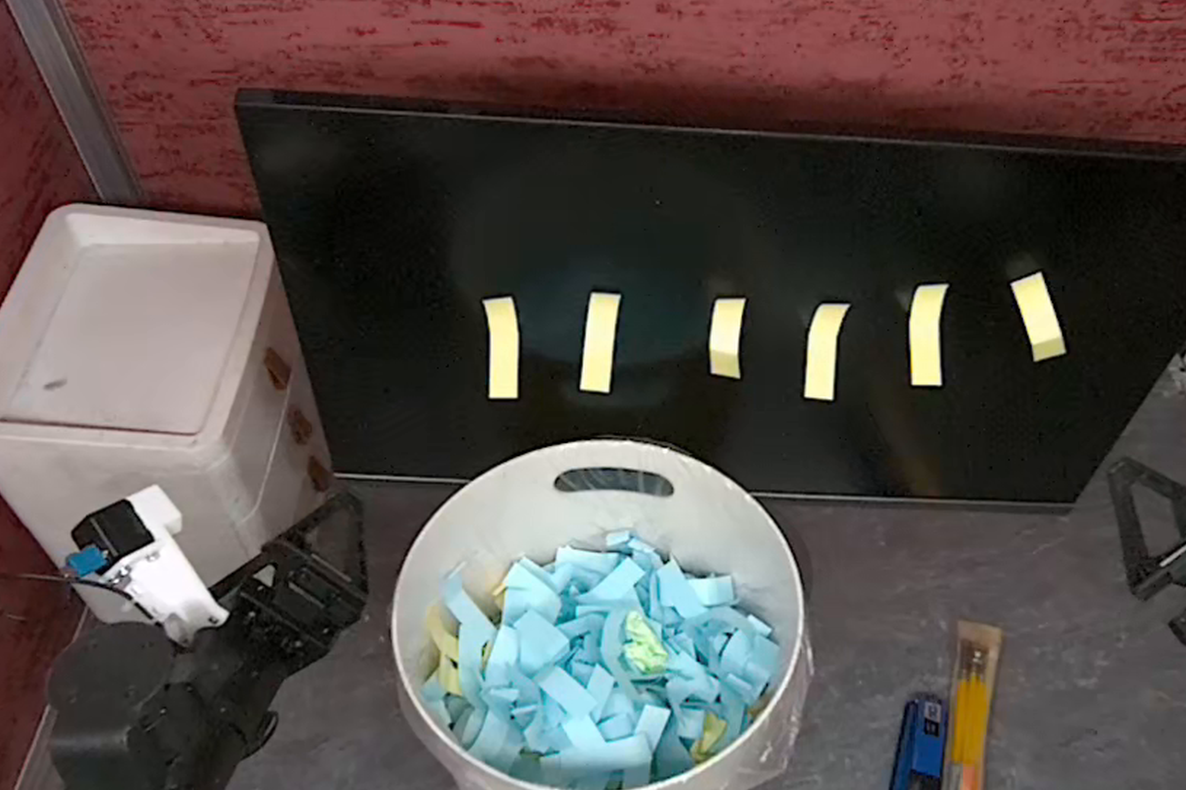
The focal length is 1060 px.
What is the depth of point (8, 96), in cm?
92.7
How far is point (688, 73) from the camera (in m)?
1.00
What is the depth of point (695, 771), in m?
0.60
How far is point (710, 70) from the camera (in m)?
0.99
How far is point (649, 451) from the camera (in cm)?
75.2
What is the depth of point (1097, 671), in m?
0.97
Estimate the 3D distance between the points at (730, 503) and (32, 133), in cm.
73.8
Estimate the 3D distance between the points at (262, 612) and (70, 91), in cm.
66.6
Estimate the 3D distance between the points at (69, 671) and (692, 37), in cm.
74.3
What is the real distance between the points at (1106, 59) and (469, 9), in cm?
59.5
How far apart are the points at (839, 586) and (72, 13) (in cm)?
89.0
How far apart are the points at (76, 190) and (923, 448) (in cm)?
88.3
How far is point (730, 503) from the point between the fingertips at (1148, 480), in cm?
26.7
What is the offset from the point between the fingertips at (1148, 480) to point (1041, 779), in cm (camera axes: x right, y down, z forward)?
3.8, 26.8, 27.5
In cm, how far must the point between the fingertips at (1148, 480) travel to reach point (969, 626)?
39.3
